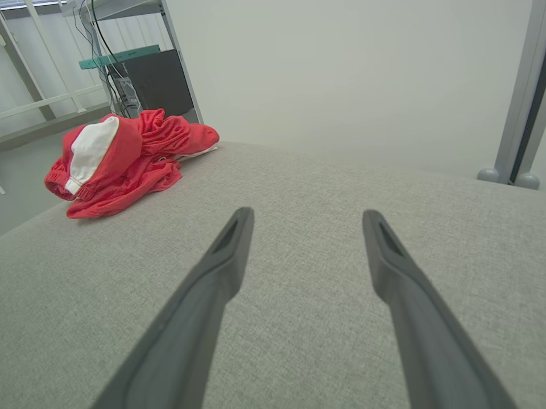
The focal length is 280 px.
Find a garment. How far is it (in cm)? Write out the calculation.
Pixel: (116, 165)
Edge pixels: (109, 114), (147, 192)
Size in the image = √((147 - 109)² + (192 - 114)²) = 87 px
Real size ≈ 10.4 cm
Depth = focal length · real size / size in the image = 280 · 10.4 / 87 = 33.5 cm
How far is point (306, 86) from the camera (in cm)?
72.1
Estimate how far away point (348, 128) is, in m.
0.712
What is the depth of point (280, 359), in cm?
17.2
